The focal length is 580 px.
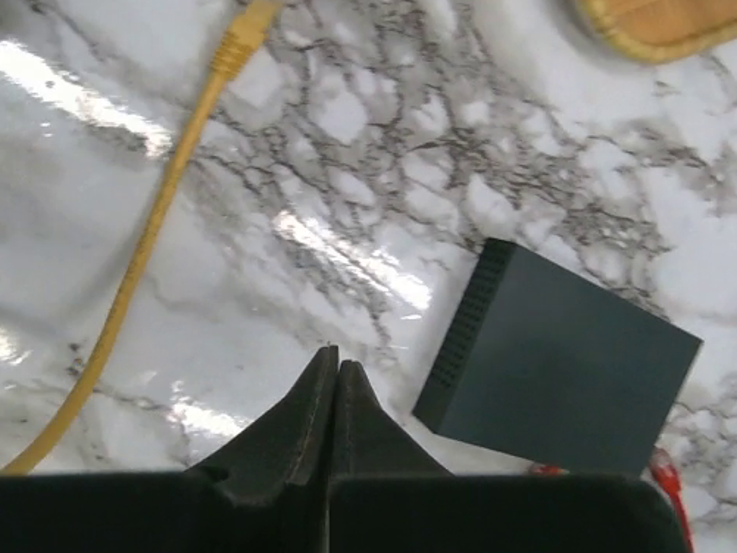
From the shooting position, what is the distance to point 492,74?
0.28 metres

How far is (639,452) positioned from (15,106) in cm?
35.5

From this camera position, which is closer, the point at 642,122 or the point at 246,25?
the point at 246,25

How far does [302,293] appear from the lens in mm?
259

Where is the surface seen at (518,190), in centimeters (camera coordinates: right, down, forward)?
(7.7, -4.4, 29.7)

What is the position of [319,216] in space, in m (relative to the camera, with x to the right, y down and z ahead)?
(-0.021, -0.026, 0.256)

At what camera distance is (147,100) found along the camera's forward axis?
8.65 inches

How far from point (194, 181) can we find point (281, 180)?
0.118 ft

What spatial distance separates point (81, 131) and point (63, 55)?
2.6 cm

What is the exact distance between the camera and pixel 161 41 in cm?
21.8

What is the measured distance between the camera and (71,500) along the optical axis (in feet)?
0.11

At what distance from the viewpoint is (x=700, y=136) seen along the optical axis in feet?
1.13

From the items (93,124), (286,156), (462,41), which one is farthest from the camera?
(462,41)

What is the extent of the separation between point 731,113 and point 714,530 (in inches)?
12.08

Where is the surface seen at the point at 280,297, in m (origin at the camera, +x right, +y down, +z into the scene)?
(-0.039, 0.010, 0.255)

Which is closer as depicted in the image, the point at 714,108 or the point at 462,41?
the point at 462,41

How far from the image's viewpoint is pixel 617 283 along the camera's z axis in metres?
0.34

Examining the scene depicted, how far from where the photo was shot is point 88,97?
21.2 centimetres

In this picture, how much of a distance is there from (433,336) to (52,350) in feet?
0.56

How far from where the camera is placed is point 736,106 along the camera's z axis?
35.0cm

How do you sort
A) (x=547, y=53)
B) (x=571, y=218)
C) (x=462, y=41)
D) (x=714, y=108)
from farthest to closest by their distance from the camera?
(x=714, y=108), (x=571, y=218), (x=547, y=53), (x=462, y=41)

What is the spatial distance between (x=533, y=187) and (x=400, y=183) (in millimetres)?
77

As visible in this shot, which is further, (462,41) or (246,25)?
(462,41)
